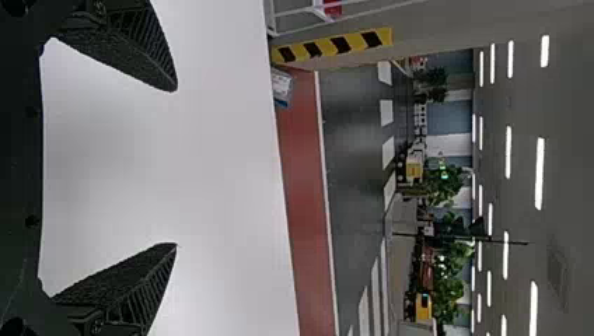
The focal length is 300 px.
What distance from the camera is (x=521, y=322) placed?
6347mm

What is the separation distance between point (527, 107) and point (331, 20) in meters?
6.09

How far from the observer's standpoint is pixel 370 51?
2.08 m

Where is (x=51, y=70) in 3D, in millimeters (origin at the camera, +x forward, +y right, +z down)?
(198, -162, -63)

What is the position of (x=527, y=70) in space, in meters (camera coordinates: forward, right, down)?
(5.967, 4.578, -1.913)

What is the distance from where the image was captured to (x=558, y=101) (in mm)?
4493

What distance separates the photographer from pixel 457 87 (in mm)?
12872

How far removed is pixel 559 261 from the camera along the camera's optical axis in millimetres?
4415

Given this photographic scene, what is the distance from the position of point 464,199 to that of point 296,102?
12.24 metres

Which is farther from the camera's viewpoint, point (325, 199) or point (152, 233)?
point (325, 199)

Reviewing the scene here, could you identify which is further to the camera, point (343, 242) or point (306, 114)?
point (343, 242)

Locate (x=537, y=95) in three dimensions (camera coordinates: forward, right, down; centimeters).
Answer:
(539.3, 431.4, -127.6)

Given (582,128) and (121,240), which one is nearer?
(121,240)

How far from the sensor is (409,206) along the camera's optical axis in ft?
30.94

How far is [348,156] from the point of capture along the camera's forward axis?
4111 millimetres

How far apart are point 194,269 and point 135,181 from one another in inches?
4.54

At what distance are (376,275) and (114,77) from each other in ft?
19.36

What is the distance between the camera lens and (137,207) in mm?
256

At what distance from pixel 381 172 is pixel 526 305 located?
3.94 meters

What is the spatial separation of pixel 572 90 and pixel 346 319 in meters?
4.29

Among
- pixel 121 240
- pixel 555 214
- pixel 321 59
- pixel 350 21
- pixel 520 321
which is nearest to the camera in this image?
pixel 121 240

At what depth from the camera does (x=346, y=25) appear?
1.84 metres

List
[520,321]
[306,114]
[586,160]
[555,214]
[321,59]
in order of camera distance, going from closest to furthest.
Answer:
[321,59] < [306,114] < [586,160] < [555,214] < [520,321]
